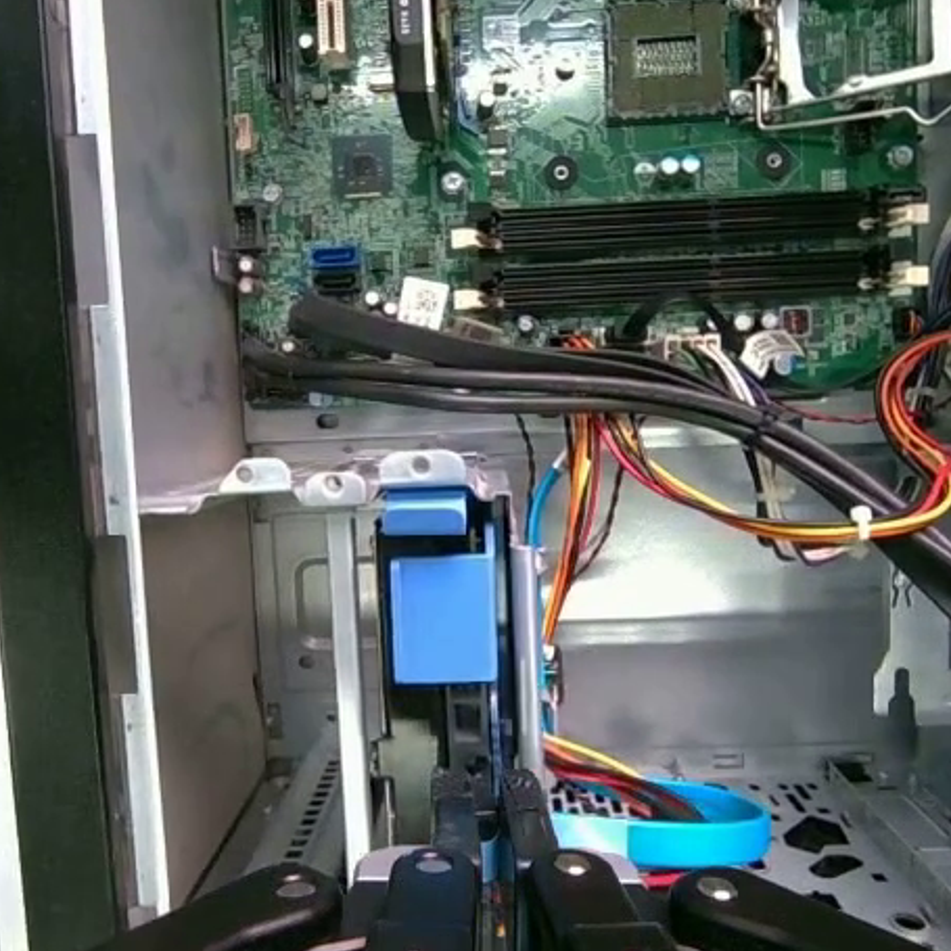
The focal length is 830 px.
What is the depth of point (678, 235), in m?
0.290
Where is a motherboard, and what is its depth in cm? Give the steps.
Position in the image: (517, 155)
Edges: (233, 176), (918, 176)
Apparent span = 918 − 233 = 685 px
Physical span ≈ 24.4 cm
Distance from the camera = focal length × physical span ÷ apparent span = 830 × 24.4 ÷ 685 = 29.6 cm
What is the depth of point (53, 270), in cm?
15.1
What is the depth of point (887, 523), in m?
0.214
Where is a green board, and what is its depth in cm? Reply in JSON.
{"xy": [531, 30], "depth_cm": 29.2}
